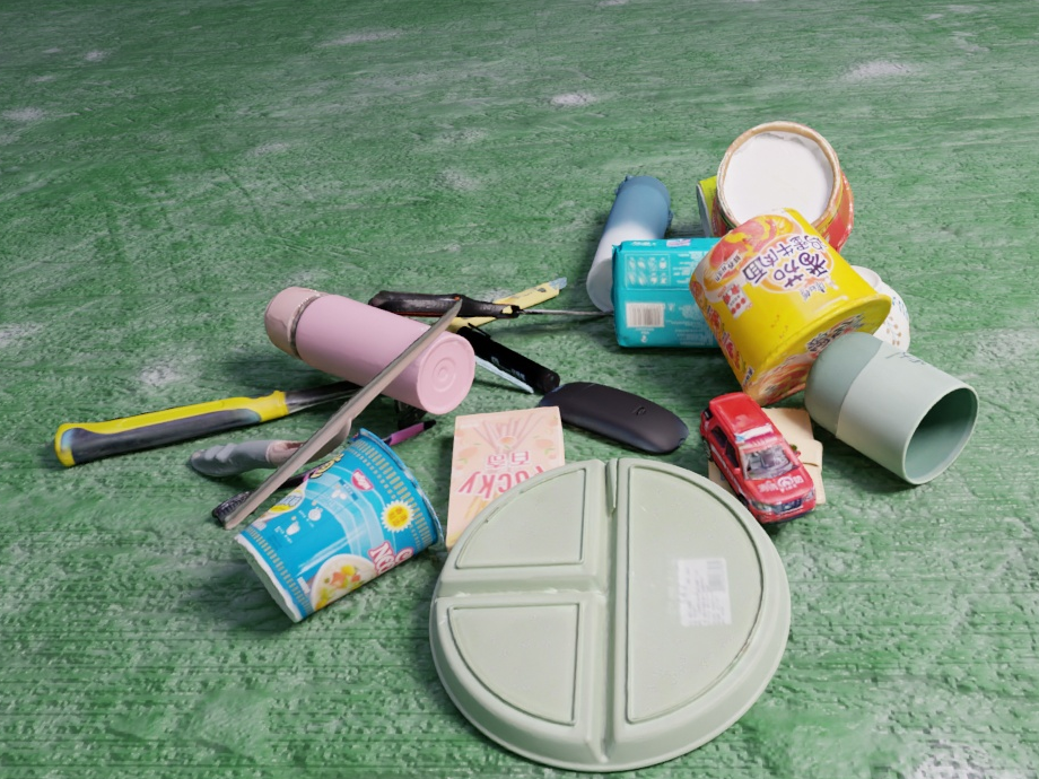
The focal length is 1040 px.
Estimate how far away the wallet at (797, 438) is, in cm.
78.2
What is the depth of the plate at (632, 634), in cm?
65.1
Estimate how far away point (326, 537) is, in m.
0.649
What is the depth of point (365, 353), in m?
0.834
